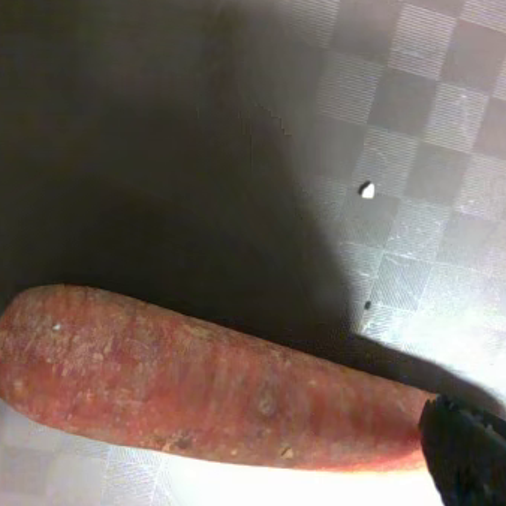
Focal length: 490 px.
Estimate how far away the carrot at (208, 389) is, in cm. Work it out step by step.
Actual span: about 2.5 cm
Endpoints: (192, 455), (224, 327)
Span in pixels = sqrt((224 - 192)^2 + (455 - 327)^2) = 132 px
Distance = focal length * actual span / span in pixels = 490 * 2.5 / 132 = 9.3 cm
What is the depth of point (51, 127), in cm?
9.7
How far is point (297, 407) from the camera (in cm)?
9.6
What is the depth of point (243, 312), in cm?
11.0
